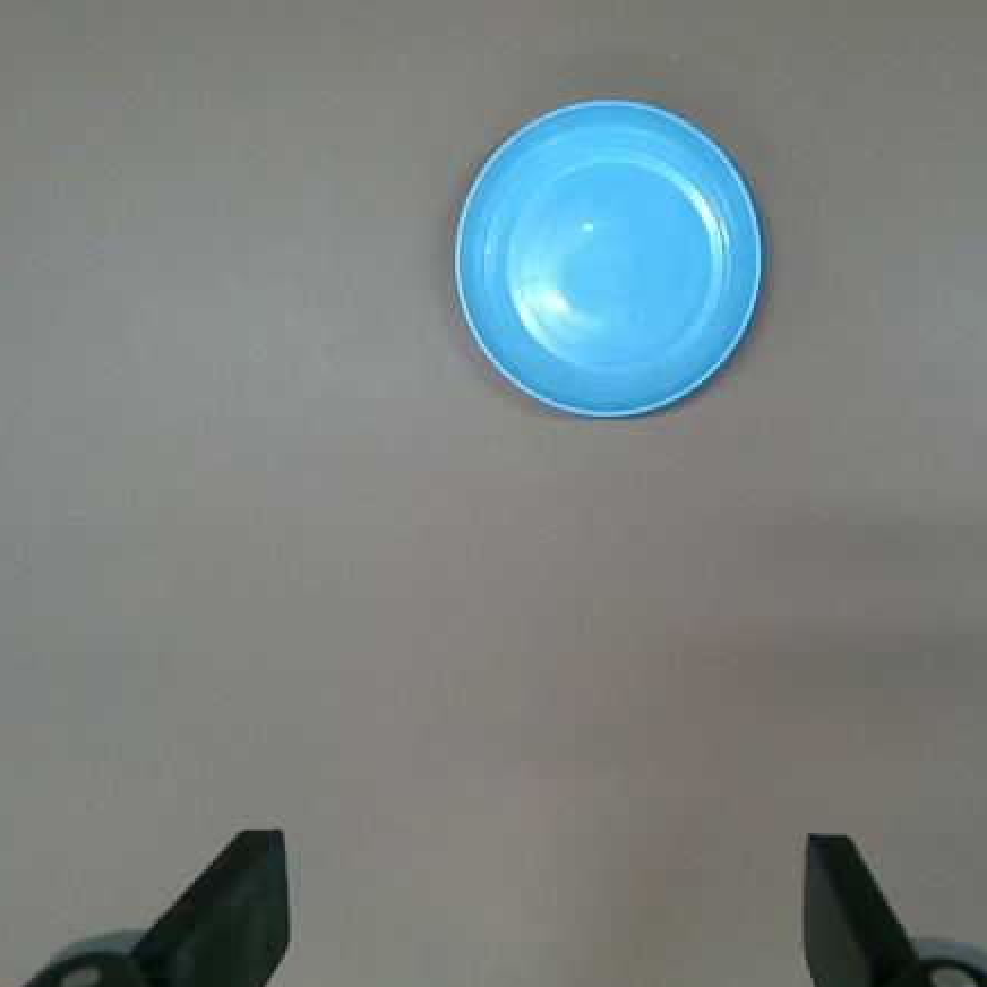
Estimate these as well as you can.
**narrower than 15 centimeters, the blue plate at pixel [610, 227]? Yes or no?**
No.

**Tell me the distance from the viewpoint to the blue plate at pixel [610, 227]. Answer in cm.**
58.5 centimeters.

